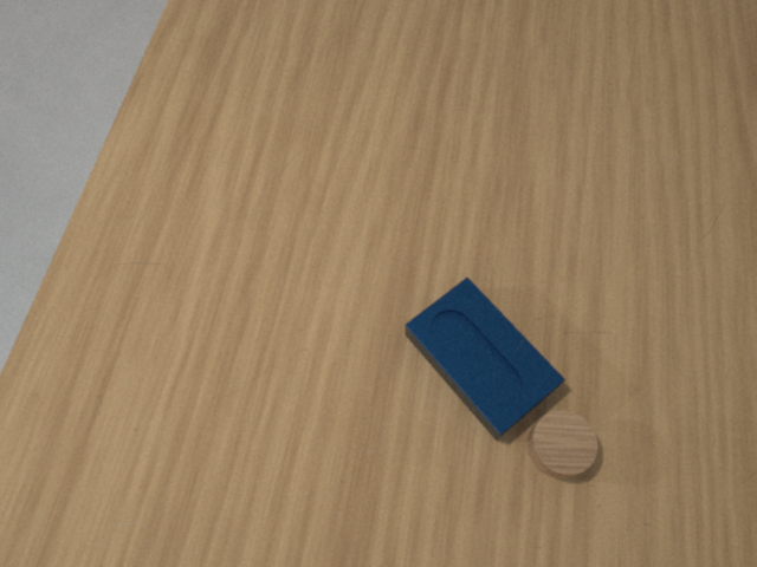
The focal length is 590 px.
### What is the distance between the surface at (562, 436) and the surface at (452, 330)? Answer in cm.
Roughly 10.4 centimetres

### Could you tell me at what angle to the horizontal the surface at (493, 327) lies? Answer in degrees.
Roughly 0°

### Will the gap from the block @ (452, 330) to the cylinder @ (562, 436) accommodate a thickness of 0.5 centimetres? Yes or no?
Yes

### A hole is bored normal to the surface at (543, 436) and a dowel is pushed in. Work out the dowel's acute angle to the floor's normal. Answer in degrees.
Roughly 0°

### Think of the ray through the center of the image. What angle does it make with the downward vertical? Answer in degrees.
Roughly 24°

